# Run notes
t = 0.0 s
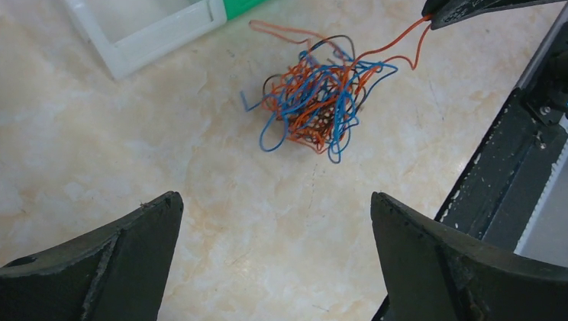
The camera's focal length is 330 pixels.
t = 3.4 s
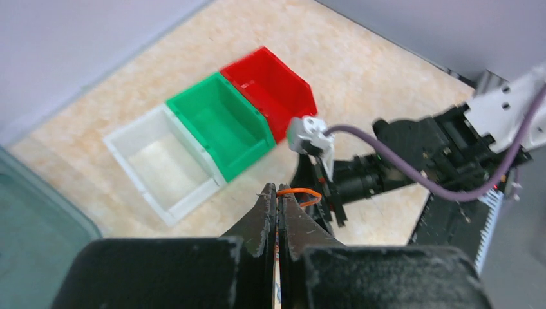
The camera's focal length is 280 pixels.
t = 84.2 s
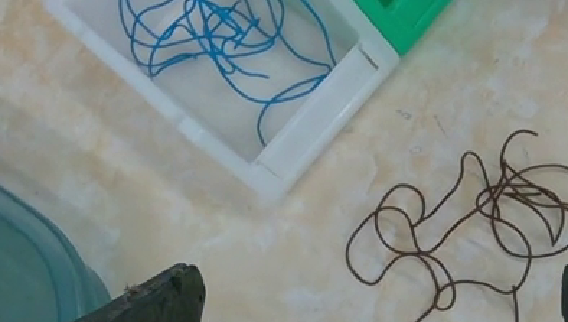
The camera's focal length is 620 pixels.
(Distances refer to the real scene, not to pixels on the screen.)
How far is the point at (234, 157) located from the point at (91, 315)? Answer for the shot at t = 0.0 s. Best guess: 26.3 centimeters.
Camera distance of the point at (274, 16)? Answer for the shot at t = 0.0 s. 37.1 centimeters from the camera.
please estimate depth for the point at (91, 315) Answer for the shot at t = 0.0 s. I'd estimate 7.7 centimeters.
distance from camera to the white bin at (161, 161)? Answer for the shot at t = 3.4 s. The white bin at (161, 161) sits about 53.3 centimeters away.
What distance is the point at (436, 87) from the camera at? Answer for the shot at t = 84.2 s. I'd say 40.0 centimeters.
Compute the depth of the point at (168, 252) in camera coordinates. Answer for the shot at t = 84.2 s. Approximately 42.8 centimeters.
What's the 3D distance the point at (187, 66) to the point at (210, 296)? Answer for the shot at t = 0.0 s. Close to 22.8 centimeters.
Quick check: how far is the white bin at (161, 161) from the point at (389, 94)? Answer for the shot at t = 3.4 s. ~54.0 centimeters
